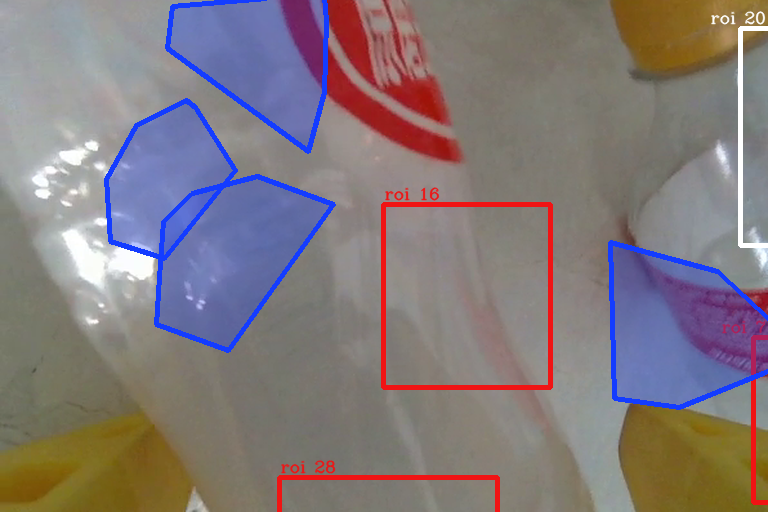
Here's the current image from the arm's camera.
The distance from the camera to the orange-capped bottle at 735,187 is 105 millimetres.
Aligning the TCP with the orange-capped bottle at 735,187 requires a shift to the right.
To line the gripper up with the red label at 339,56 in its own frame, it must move 61 millimetres up.
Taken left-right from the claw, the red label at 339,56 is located 14 millimetres to the left.
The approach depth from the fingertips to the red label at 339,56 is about 37 millimetres.
